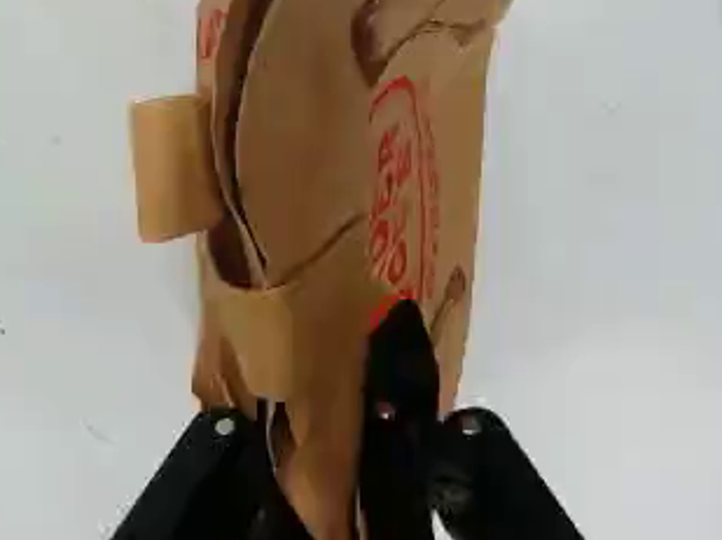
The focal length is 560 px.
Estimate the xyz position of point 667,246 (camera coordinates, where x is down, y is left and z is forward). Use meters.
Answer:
(-0.020, -0.241, 0.450)

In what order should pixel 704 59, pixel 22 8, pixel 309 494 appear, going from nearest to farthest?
pixel 309 494 → pixel 22 8 → pixel 704 59

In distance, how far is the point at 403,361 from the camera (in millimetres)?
153

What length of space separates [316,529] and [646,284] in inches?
16.58

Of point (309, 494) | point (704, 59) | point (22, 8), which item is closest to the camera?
point (309, 494)

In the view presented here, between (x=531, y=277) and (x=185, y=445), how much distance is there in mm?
360

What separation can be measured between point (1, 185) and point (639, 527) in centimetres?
59.3

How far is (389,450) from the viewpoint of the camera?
0.126 metres

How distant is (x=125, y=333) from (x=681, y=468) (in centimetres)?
48.4

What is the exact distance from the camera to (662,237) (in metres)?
0.447

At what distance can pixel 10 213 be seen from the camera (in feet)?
1.216

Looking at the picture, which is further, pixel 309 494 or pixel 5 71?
pixel 5 71

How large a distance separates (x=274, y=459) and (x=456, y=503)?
0.041 meters

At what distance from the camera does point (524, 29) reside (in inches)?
14.81

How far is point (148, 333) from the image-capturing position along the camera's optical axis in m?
0.413

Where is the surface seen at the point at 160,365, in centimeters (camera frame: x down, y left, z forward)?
(6.9, 14.9, 42.2)

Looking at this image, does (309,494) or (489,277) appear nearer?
(309,494)

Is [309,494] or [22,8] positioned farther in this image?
[22,8]

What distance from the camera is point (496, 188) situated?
0.414m

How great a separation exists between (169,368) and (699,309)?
16.70 inches

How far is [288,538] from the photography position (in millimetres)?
108

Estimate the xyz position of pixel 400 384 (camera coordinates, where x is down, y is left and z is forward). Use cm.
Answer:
(2.8, -1.0, 14.7)

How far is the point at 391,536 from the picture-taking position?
4.30 inches
